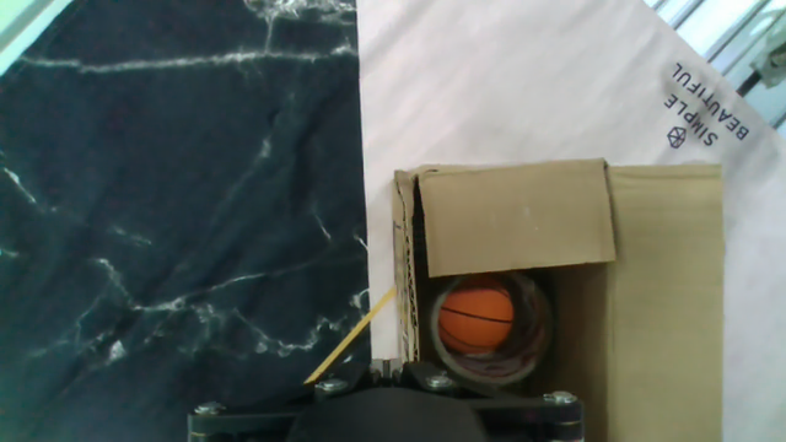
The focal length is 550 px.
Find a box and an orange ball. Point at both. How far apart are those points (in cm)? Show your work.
Box: pixel (612, 228), depth ≈ 30.7 cm
Orange ball: pixel (475, 313), depth ≈ 38.7 cm
Gap in the image plane ≈ 8.8 cm
Depth gap = 38.7 - 30.7 = 8.0 cm
Distance = √(gap in the image plane² + depth gap²) = √(8.8² + 8.0²) = 11.9 cm
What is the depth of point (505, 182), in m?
0.31
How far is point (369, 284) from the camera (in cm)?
44.4
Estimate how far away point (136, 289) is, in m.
0.43
